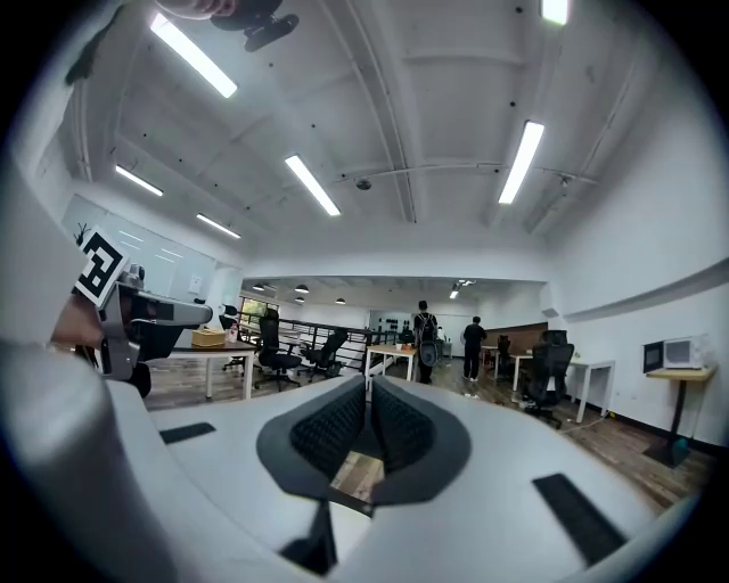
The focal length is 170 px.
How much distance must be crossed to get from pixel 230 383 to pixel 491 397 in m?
3.98

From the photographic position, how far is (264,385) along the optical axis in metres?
2.06

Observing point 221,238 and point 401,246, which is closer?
point 401,246

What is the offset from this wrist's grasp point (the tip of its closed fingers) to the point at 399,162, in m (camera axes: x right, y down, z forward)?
(0.462, -1.990, 2.068)

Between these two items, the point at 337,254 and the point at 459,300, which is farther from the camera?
the point at 459,300

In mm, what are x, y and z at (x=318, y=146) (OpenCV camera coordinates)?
(-765, -2245, 2113)

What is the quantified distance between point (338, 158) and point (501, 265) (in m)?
3.35

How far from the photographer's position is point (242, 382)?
1.97 m

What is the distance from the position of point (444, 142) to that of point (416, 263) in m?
2.04

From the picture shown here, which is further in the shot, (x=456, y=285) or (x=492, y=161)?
(x=456, y=285)

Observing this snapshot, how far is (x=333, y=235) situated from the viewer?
13.137 ft

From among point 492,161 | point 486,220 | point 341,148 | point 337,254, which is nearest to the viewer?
point 492,161

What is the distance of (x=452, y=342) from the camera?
5197 millimetres

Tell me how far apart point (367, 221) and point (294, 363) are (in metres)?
3.20

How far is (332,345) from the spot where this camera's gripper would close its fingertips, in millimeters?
2881

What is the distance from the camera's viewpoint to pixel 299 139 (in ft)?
6.64

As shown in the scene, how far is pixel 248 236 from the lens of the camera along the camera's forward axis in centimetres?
494.4

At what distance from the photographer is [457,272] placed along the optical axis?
9.509 feet

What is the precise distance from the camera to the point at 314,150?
2.20 metres

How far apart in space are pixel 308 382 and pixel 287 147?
153.47 inches

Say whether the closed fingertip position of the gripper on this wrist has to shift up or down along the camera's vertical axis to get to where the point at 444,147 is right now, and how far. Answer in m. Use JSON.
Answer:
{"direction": "up", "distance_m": 2.025}

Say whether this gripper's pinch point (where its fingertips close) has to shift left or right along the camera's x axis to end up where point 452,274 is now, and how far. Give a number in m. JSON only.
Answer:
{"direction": "right", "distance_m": 1.526}

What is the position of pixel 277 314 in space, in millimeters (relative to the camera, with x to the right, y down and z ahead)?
(-1430, 345, 2514)

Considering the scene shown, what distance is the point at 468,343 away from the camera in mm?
3622

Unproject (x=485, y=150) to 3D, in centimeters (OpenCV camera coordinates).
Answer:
(157.6, -191.2, 165.0)

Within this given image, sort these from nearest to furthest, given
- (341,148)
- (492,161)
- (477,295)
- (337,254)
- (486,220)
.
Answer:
1. (492,161)
2. (341,148)
3. (486,220)
4. (337,254)
5. (477,295)

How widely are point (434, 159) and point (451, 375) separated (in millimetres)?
4546
